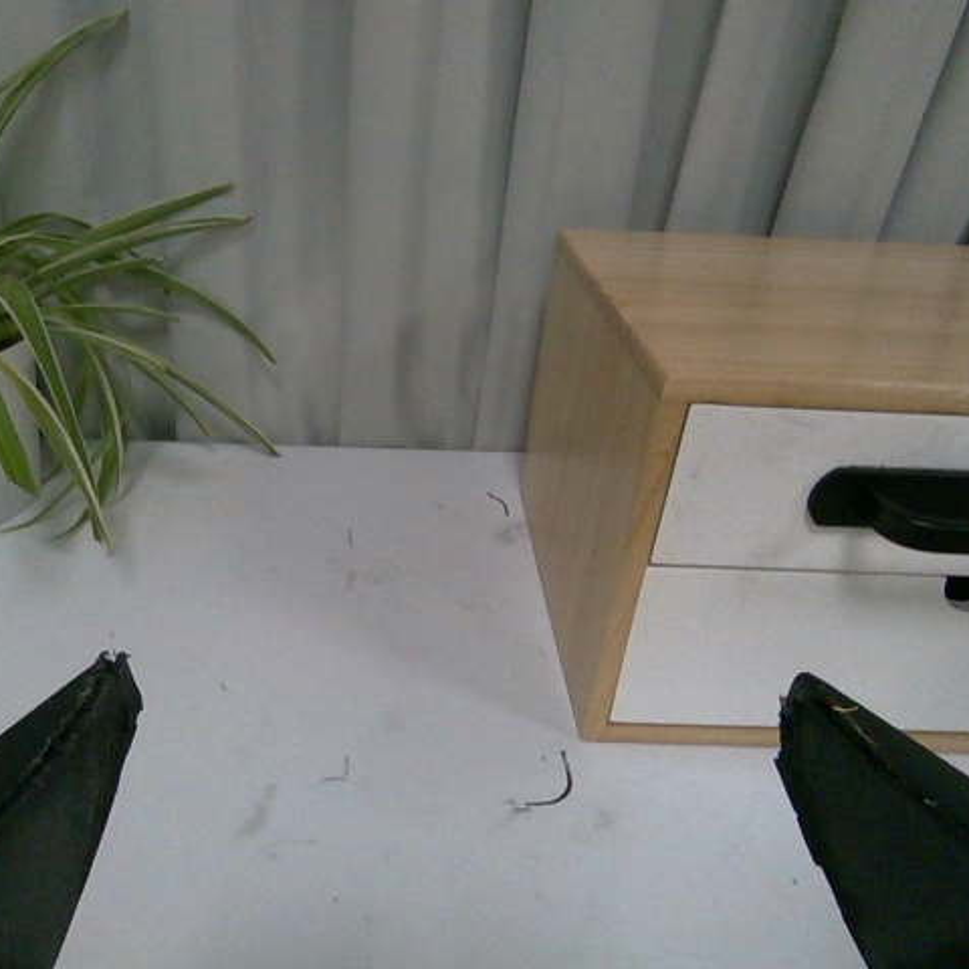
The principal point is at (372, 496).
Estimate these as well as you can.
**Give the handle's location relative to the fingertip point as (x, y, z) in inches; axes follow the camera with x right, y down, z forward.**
[9.1, -0.6, 8.8]

